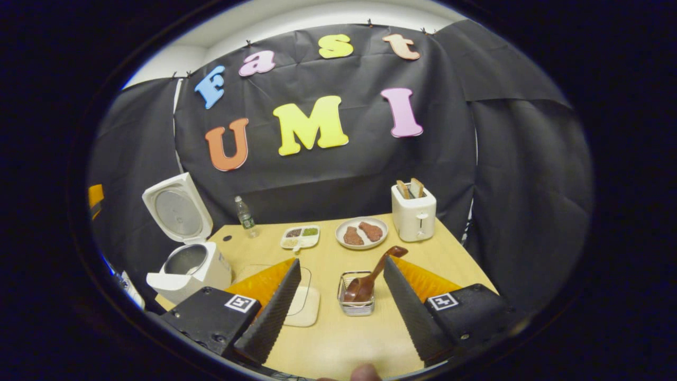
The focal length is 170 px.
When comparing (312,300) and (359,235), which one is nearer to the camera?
(312,300)

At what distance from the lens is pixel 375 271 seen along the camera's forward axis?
28.9cm

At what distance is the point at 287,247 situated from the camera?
605 millimetres

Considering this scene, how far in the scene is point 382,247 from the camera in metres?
0.544

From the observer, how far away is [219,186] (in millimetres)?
833

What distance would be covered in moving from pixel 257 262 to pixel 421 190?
66.8 cm

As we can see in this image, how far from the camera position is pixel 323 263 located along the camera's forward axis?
513 millimetres

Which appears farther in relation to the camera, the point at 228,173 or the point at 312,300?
the point at 228,173

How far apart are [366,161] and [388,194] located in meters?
0.227

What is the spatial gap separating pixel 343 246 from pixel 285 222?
17.79 inches

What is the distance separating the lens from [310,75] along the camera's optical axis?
0.701 meters

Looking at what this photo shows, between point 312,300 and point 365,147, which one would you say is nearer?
point 312,300

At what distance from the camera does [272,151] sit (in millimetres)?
813

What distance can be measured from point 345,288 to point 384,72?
1087 millimetres

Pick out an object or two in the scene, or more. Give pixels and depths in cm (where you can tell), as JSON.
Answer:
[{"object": "plate", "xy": [362, 233], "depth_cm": 64.9}, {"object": "compartment dish", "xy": [300, 237], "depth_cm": 67.0}, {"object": "small wire chopstick holder", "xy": [356, 306]}, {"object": "toaster", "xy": [413, 214], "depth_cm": 49.1}, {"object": "counter", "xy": [338, 328]}, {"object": "flat cream tray", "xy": [306, 302], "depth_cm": 34.6}]

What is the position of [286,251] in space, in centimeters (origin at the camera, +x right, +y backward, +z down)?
(-20.3, -60.1, 24.8)

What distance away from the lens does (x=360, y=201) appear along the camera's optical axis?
87.0 cm

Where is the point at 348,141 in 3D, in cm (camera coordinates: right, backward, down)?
(4.6, -80.1, -29.9)
